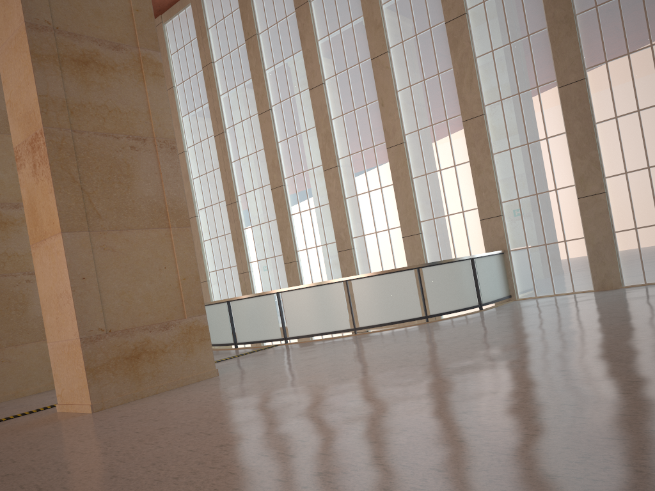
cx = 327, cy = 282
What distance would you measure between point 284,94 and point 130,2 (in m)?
12.9

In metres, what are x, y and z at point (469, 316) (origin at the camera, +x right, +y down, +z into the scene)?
(4.20, 1.00, 16.80)

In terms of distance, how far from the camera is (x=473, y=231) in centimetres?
2014

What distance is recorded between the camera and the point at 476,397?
6781 millimetres

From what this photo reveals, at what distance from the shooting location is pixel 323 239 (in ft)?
81.0

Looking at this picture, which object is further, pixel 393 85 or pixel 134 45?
pixel 393 85

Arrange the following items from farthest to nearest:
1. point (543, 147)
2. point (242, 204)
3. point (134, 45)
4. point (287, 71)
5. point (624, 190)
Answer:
point (242, 204), point (287, 71), point (543, 147), point (624, 190), point (134, 45)

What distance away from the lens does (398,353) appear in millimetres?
11686

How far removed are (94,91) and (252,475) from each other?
381 inches

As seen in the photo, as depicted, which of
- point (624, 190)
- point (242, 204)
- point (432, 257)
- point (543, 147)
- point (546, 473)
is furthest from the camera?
point (242, 204)

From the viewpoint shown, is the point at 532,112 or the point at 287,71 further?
the point at 287,71

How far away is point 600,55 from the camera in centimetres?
1689

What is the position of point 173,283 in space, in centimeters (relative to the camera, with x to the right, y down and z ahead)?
(-344, 2, 1264)

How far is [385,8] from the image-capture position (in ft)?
70.4

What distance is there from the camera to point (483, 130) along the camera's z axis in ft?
63.5

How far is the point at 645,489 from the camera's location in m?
3.63

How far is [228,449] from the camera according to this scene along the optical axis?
6.40m

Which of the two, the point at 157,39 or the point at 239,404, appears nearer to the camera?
the point at 239,404

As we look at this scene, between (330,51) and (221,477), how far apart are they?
21263 millimetres

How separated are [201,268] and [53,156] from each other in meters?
19.4

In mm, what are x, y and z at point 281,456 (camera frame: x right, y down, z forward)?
(-475, 1777, 5793)

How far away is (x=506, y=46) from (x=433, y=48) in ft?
9.05

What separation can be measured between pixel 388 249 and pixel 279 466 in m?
17.6
